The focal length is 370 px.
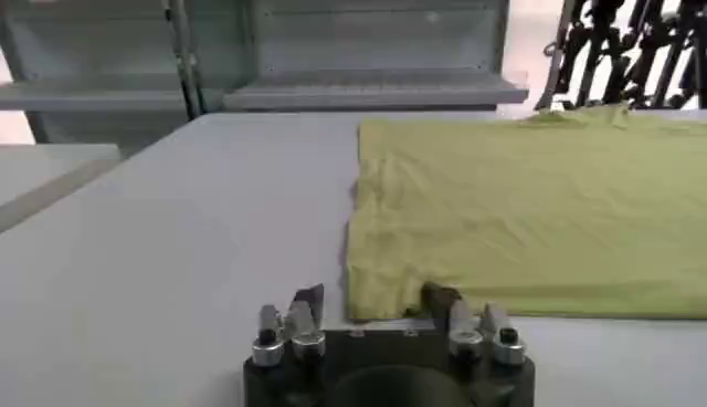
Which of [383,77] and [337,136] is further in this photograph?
[383,77]

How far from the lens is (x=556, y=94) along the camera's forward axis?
132.8 cm

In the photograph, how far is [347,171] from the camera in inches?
15.80

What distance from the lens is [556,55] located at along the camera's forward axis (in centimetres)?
91.3

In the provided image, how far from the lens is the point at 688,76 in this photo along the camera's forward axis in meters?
1.242

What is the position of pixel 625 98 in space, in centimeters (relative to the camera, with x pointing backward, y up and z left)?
(-115.7, 34.9, -86.8)

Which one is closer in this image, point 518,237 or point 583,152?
point 518,237

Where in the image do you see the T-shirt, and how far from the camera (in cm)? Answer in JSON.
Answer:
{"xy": [530, 209], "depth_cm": 31.2}

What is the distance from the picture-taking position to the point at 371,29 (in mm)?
1316

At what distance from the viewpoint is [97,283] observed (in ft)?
0.793

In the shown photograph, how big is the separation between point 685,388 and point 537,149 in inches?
12.73

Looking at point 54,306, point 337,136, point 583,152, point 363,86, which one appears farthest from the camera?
point 363,86

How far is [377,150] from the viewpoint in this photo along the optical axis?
1.467 feet

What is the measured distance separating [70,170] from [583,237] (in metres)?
0.524

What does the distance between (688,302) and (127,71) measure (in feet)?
5.707

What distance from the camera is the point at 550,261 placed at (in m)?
0.247

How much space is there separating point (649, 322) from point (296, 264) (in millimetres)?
212

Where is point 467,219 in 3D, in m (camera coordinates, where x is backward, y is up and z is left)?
(-0.299, -0.009, -0.093)
